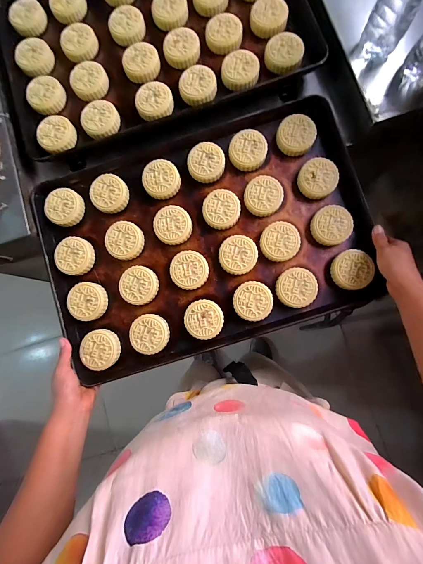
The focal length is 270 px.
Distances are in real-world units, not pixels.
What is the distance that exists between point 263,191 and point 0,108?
54.2cm

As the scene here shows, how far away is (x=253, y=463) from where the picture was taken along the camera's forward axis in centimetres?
24.2

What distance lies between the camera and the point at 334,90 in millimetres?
541

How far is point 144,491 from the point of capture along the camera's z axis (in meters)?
0.231

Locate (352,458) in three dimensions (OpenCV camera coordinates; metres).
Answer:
(0.124, 0.155, 0.240)

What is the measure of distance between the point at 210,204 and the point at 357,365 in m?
1.182

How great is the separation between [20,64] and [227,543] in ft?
2.704

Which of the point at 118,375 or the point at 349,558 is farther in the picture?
the point at 118,375

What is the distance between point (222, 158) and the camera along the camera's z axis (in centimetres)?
51.6

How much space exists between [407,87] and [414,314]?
0.403m

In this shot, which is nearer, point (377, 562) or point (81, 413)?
point (377, 562)

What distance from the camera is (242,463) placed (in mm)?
247

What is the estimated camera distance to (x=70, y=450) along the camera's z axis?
39.9cm

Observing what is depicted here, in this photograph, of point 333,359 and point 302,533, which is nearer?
point 302,533

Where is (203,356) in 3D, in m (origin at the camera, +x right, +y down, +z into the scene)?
(-0.037, 0.344, 1.256)

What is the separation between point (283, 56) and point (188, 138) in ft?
0.758

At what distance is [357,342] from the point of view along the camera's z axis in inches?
50.89

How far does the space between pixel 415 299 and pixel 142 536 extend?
0.424m

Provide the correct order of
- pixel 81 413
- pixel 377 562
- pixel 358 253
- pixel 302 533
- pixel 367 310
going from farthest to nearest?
pixel 367 310 > pixel 358 253 > pixel 81 413 > pixel 302 533 > pixel 377 562

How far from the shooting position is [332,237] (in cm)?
49.9

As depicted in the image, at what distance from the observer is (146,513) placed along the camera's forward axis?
0.213 meters

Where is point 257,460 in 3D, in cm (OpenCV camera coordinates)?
(4.1, 15.9, 24.2)

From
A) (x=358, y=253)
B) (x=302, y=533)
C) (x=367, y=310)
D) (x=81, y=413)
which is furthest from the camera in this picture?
(x=367, y=310)
